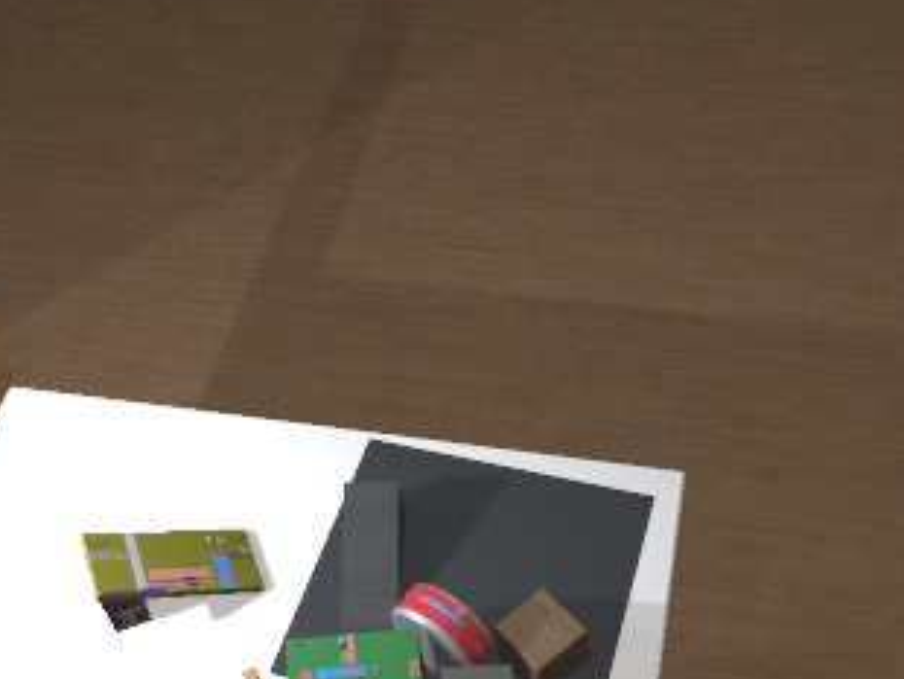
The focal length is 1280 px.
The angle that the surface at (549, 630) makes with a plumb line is 90 degrees.
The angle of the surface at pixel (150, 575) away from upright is 60 degrees.
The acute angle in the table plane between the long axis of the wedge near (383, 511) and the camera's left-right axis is 88 degrees.
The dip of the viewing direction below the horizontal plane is 48 degrees.
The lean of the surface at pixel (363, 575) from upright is 66 degrees.
